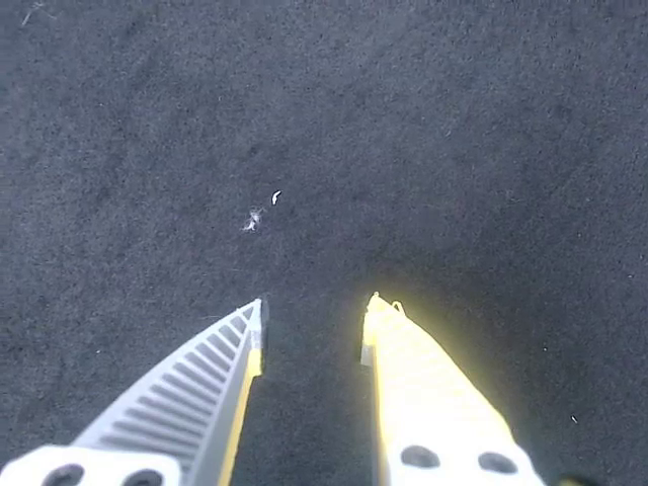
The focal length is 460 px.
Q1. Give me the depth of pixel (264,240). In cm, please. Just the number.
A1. 20.0

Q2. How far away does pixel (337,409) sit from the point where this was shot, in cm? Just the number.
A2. 21.7

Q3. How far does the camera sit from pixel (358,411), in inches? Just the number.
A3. 8.6

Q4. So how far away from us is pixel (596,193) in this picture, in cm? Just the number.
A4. 20.9

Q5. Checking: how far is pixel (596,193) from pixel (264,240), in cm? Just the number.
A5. 15.1

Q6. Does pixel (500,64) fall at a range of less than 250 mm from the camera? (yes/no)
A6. yes

